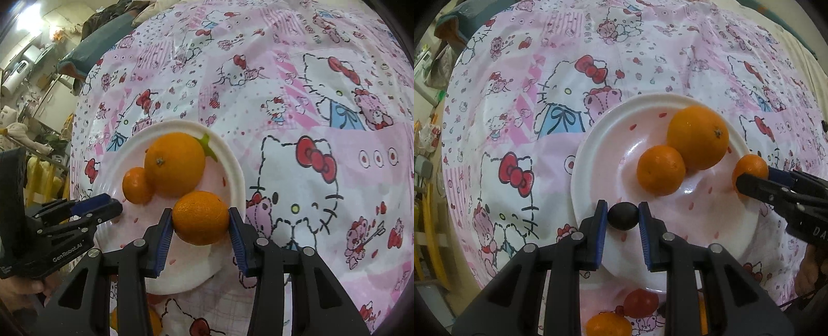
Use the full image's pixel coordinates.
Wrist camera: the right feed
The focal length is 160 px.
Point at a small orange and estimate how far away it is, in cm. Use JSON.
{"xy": [659, 170], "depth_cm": 12.3}
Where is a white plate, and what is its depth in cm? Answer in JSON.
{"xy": [595, 144], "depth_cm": 14.0}
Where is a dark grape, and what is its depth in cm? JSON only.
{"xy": [622, 216], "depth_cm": 11.3}
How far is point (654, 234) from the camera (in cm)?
8.2
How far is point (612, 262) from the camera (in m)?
0.105
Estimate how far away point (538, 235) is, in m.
0.122
